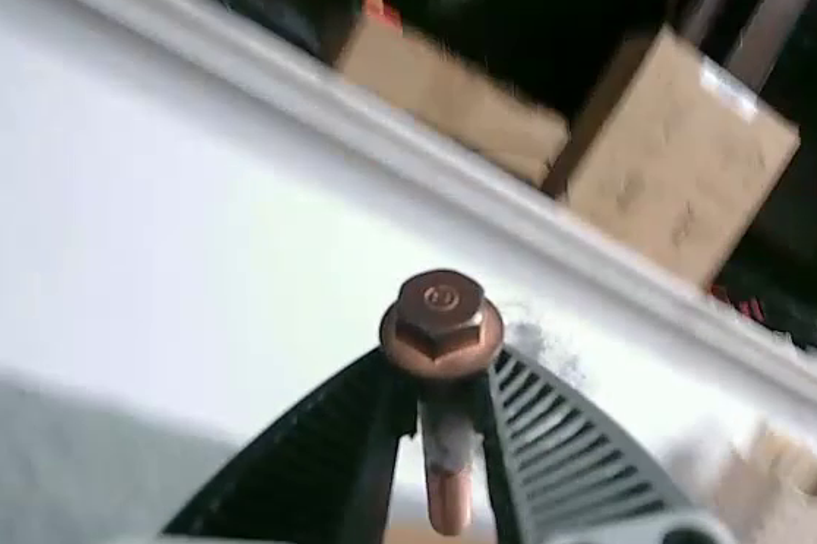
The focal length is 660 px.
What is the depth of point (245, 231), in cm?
44.7
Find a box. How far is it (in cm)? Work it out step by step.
Pixel: (674, 157)
Endpoints: (589, 100), (758, 208)
Apparent span = sqrt((758 - 589)^2 + (208 - 100)^2) = 201 px
True span: about 19.8 cm
Depth = focal length * true span / apparent span = 660 * 19.8 / 201 = 65.0 cm
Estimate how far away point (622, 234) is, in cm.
61.0
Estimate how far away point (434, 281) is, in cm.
12.0
